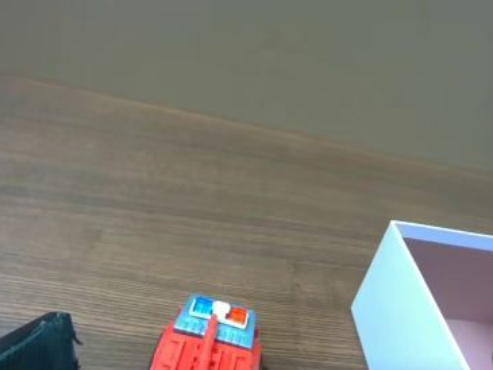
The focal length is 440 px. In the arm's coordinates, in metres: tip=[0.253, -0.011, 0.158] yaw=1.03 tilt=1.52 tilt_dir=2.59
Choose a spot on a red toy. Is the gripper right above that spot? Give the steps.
Red toy: pixel (203, 369)
Going straight down, the gripper lands: below the picture
Error right in the picture ≈ -0.011 m
Error up in the picture ≈ 0.063 m
Picture right, in the arm's axes = (cos(yaw), sin(yaw)) = (cos(1.03), sin(1.03)) = (0.515, 0.857)
Picture up, in the arm's axes = (-sin(yaw), cos(yaw)) = (-0.857, 0.515)
Move = error right × picture right + error up × picture up = -0.011 × (0.515, 0.857) + 0.063 × (-0.857, 0.515) = (-0.060, 0.023) m
New position = tip + move = (0.253, -0.011) + (-0.060, 0.023) = (0.193, 0.012) m
Distance to move = √((-0.060)² + 0.023²) = 0.064 m
Lined up (within 0.02 m)? 0.064 ≥ 0.02, so no
